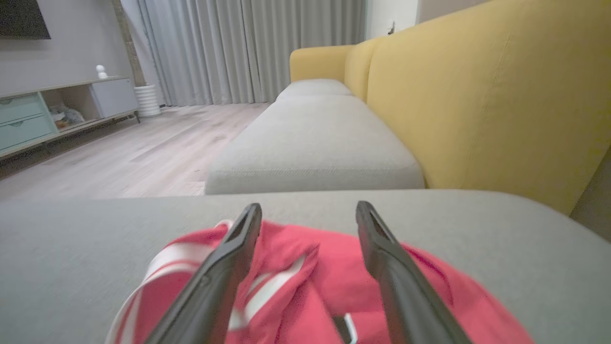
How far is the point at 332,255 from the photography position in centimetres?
19.9

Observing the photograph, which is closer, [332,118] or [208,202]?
[208,202]

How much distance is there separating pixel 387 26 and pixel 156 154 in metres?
2.109

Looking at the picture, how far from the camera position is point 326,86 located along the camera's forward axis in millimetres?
1863

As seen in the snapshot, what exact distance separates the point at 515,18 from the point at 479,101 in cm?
13.7

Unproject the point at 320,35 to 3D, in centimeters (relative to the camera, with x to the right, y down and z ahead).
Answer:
(18.1, -199.7, 299.7)

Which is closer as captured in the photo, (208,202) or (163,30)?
(208,202)

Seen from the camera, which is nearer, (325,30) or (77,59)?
(77,59)

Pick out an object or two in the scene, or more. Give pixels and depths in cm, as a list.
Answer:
- red fabric (329, 282): 17.9 cm

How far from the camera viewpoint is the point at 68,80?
2072 millimetres

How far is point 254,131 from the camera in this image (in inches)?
30.48

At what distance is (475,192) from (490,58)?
0.787 ft

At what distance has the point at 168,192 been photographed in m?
1.167

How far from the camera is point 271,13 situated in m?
2.904

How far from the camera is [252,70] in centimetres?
323.0

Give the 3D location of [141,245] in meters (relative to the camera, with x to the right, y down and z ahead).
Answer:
(-0.194, 0.064, 0.274)

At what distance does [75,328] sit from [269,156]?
468 mm

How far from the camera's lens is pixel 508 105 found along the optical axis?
0.404 m
